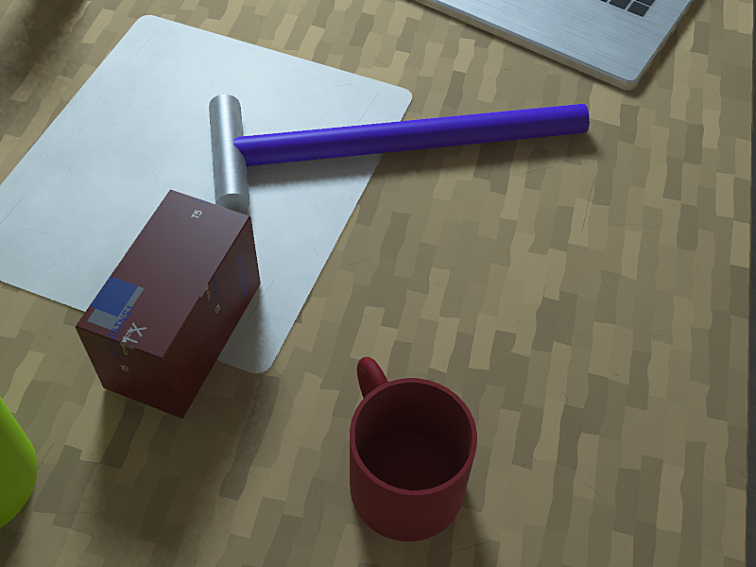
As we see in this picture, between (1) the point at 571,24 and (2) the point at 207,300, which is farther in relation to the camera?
(1) the point at 571,24

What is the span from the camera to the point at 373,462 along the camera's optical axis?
0.619 meters

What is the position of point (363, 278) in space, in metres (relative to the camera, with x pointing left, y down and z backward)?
(0.011, -0.004, -0.709)

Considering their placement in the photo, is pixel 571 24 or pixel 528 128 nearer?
pixel 528 128

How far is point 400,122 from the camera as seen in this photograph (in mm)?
769

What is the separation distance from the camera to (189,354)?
609mm

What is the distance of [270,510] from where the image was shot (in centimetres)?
60.2

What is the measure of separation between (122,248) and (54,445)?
16.8 centimetres

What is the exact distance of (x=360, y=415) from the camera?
0.563 meters

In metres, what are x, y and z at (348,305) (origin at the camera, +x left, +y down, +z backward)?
(0.022, 0.017, -0.694)

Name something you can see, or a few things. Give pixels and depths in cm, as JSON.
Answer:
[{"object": "mug", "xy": [408, 455], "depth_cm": 62.2}, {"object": "hammer", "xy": [366, 139], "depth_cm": 75.9}]

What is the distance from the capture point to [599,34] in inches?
33.74

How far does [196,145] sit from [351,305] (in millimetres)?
209

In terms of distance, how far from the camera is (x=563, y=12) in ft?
2.866

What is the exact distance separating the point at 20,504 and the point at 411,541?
0.831ft

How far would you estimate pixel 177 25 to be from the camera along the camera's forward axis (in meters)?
0.868

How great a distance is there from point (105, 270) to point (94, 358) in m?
0.115

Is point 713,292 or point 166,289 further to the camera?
point 713,292
